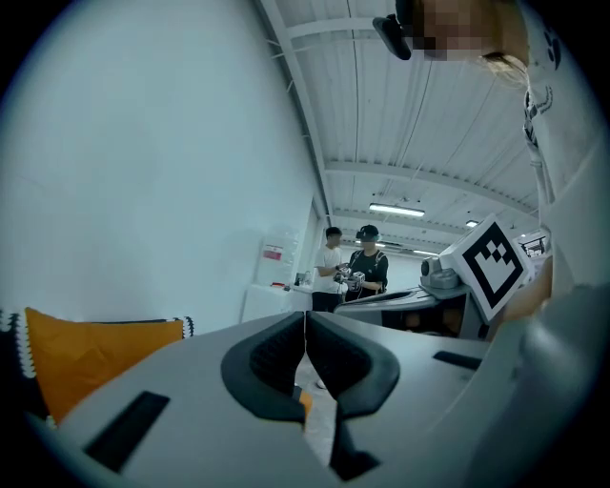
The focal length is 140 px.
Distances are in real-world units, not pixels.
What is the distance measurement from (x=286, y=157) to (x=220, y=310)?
62.21 inches

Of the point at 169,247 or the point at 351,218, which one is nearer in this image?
the point at 169,247

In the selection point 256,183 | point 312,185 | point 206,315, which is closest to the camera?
point 206,315

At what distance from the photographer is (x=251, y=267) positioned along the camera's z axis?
1136 mm

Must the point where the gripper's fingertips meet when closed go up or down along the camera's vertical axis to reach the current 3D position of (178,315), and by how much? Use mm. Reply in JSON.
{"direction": "down", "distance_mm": 325}

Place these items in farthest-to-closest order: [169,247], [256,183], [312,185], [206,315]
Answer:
[312,185] → [256,183] → [206,315] → [169,247]

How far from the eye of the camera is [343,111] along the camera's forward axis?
1.49 meters

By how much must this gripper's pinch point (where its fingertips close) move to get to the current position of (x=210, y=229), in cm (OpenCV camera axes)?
(-54.5, -12.5, 62.9)

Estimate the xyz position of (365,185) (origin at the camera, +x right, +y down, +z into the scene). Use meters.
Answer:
(1.295, -1.210, 2.869)

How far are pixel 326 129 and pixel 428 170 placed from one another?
6.244 ft

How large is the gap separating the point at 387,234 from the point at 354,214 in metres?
1.71

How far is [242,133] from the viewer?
82.2cm

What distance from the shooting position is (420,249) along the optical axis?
4.30 meters

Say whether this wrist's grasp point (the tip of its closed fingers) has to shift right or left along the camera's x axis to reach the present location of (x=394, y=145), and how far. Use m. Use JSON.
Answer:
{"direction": "right", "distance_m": 1.340}

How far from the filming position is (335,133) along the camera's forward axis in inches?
73.46

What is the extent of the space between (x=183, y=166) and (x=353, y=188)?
10.343ft

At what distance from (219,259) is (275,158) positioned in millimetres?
1053

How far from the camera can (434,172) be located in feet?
6.38

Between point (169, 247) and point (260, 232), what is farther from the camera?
point (260, 232)

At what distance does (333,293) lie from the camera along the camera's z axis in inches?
74.23

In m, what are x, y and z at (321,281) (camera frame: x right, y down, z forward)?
(0.225, 0.539, 1.917)

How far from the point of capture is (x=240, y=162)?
2.865 feet

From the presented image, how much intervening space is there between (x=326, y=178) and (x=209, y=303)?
8.826ft

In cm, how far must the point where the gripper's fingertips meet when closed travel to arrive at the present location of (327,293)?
191.5

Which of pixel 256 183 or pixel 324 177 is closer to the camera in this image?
pixel 256 183

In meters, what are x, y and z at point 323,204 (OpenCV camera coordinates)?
(0.490, -0.987, 3.744)

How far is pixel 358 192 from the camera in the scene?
3.17m
